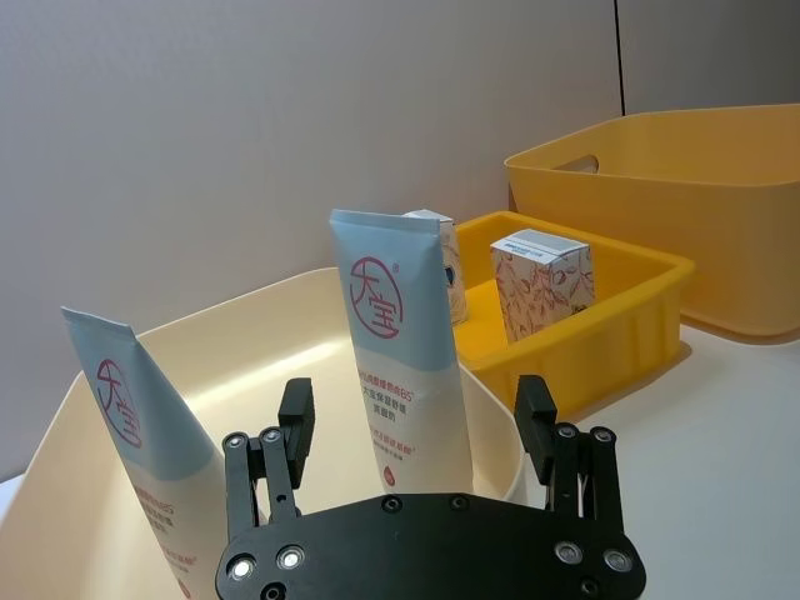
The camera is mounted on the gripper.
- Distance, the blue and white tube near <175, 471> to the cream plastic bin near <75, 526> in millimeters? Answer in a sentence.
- The distance is about 173mm.
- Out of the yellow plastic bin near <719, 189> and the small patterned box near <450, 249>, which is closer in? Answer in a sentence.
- It looks like the yellow plastic bin is nearer.
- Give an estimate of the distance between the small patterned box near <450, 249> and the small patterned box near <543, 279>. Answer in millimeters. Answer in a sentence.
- That's roughly 138mm.
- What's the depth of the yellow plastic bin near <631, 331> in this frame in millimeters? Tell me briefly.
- About 317mm.
